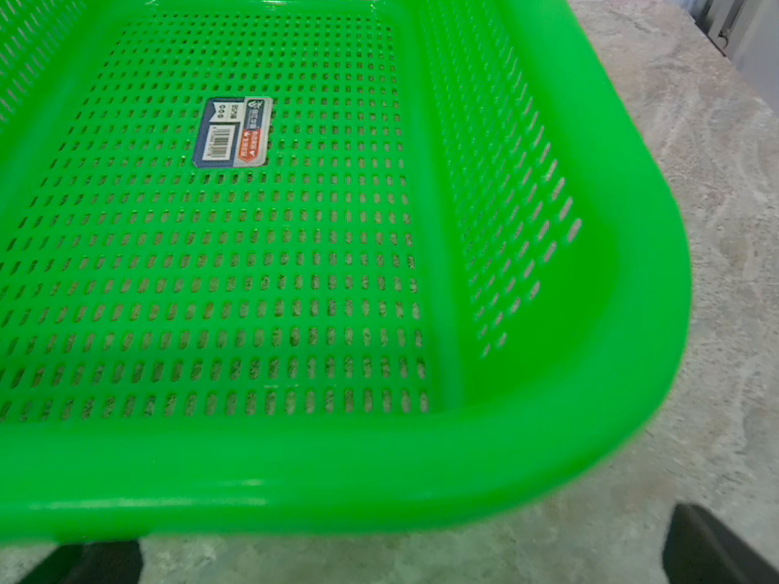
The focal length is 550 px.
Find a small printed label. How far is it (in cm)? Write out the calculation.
Location: (234, 123)
Opposite edges: (198, 132), (269, 132)
Apparent size = 269 − 198 = 71 px
Real size ≈ 3.6 cm
Distance = focal length × real size ÷ apparent size = 550 × 3.6 ÷ 71 = 27.9 cm
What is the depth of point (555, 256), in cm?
15.4
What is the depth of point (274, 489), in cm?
8.8
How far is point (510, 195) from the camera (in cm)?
19.1
